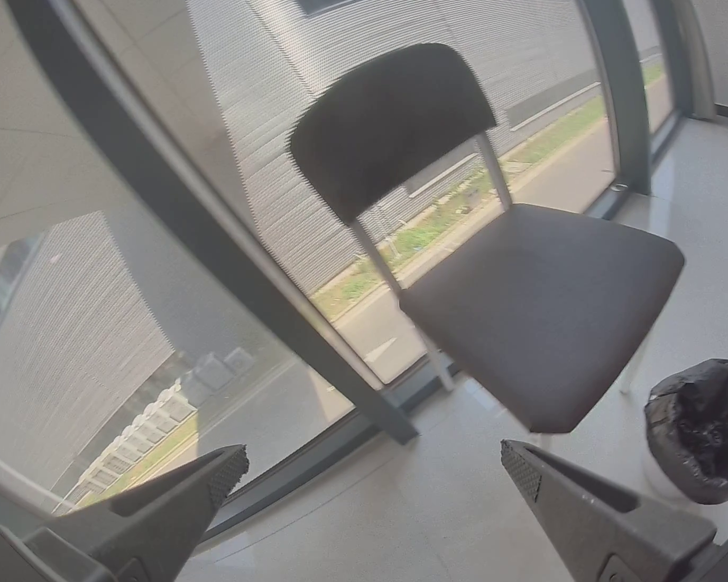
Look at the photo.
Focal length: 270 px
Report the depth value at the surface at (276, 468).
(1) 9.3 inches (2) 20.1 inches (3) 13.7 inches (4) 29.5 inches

4

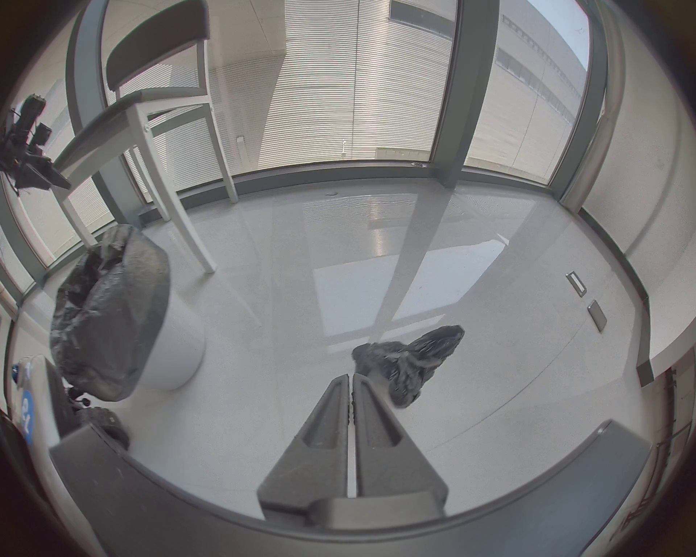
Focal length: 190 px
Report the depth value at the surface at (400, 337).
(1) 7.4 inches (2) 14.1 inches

2

